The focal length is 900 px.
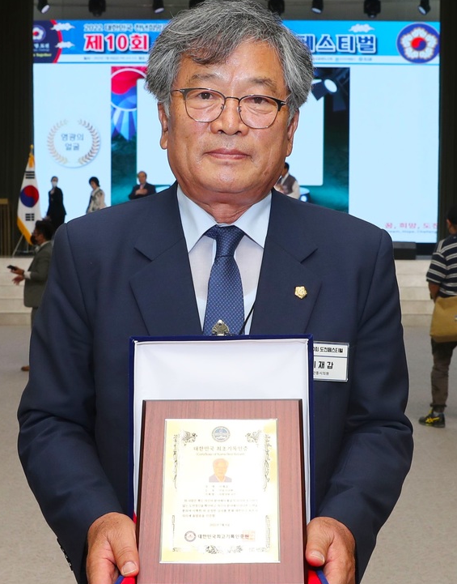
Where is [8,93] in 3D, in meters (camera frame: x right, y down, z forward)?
(-3.94, -3.55, 16.05)

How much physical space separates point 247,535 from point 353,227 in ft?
1.91

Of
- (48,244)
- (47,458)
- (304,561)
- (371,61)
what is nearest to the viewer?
(304,561)

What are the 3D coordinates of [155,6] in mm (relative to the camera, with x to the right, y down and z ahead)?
(-1328, -5198, 16376)

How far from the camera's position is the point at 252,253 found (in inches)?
57.9

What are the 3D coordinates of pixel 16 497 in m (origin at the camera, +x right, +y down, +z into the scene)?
(-1.09, 1.06, 4.66)

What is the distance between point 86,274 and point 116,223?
0.11 metres

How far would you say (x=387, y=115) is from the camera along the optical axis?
16.0 m

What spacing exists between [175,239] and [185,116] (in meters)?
0.20

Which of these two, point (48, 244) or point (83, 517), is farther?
point (48, 244)

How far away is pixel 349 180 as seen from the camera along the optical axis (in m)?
16.0

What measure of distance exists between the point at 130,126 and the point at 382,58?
181 inches

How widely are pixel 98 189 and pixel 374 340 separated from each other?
47.1ft

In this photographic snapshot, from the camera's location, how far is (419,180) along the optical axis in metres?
16.1

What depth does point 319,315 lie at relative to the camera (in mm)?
1411

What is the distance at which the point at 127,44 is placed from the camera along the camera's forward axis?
1581 cm

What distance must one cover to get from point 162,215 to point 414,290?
41.7 ft

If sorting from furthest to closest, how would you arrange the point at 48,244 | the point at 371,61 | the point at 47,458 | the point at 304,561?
the point at 371,61, the point at 48,244, the point at 47,458, the point at 304,561

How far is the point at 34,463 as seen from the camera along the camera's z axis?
136 centimetres

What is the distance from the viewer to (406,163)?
16.1 m

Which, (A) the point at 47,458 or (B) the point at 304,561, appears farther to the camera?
(A) the point at 47,458

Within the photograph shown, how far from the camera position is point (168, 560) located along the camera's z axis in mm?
1111

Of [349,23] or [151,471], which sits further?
[349,23]
